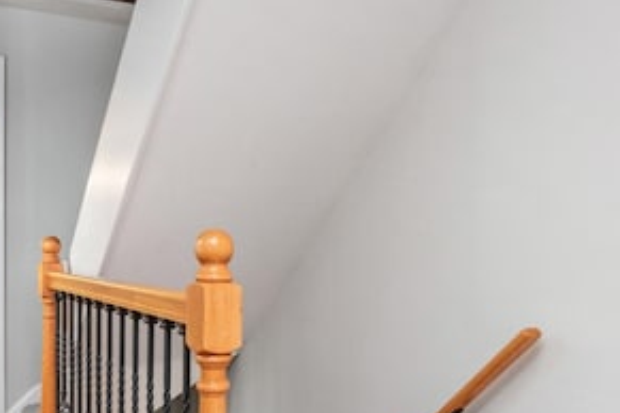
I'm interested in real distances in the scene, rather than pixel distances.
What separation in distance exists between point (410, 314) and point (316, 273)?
21.0 inches

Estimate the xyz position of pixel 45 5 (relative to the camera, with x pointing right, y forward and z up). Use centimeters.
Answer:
(-125, 307, 94)

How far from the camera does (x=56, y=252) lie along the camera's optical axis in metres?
2.18

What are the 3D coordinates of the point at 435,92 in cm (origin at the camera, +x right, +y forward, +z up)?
(34, 191, 31)

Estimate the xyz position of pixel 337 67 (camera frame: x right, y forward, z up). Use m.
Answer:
(0.07, 1.88, 0.38)

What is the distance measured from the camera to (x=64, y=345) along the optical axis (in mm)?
2027

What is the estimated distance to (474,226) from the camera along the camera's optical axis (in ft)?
5.69

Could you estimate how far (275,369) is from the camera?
2550mm

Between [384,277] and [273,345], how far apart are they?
29.7 inches

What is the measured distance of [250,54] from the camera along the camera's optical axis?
68.9 inches

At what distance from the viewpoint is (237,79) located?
1.79 metres

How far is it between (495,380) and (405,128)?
2.56 feet

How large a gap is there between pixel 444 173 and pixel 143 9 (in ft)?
3.20

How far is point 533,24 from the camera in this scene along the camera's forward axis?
1.65 metres

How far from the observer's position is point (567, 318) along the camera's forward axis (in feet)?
4.84

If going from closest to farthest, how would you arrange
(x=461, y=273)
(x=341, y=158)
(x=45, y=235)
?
1. (x=461, y=273)
2. (x=341, y=158)
3. (x=45, y=235)

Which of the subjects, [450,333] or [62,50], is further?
[62,50]

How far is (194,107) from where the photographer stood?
5.96ft

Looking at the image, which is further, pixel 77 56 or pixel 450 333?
pixel 77 56

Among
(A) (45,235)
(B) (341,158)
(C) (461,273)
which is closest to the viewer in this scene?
(C) (461,273)

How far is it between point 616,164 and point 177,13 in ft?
3.52

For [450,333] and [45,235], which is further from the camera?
[45,235]

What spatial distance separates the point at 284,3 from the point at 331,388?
127 cm
